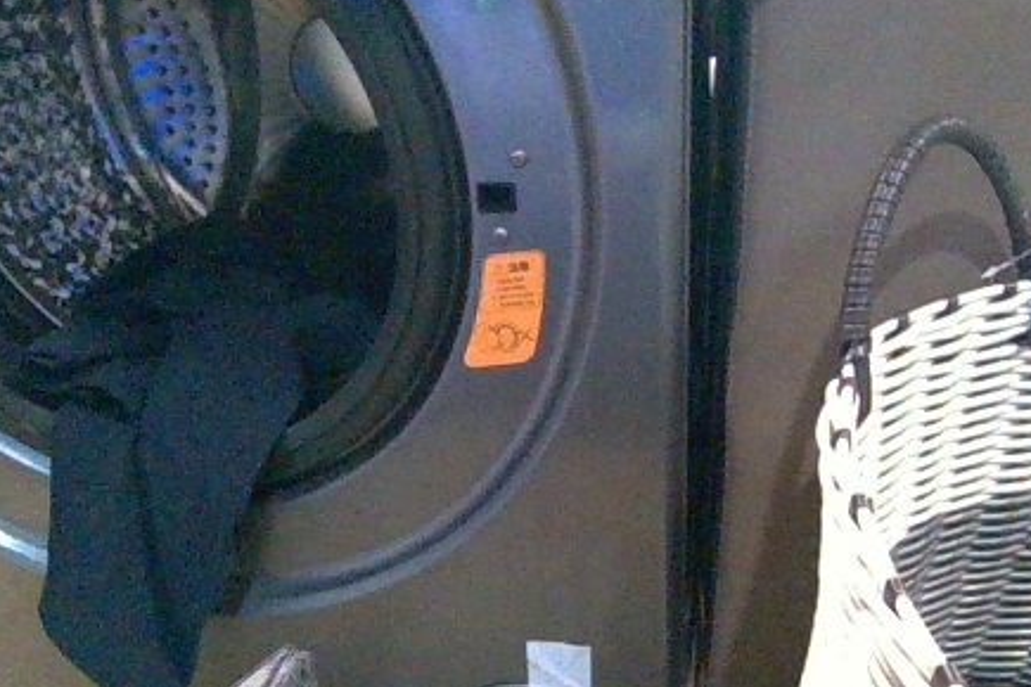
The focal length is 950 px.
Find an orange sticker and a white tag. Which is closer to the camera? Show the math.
Orange sticker: pixel (503, 342), depth ~ 43.7 cm
White tag: pixel (558, 664), depth ~ 53.9 cm
Depths: 43.7 < 53.9
Closer: orange sticker
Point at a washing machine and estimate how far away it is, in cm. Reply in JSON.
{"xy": [463, 444], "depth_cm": 47.3}
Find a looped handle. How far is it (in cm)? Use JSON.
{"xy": [942, 131], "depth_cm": 34.6}
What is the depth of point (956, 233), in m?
0.373
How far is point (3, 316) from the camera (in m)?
0.588
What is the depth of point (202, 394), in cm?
52.2
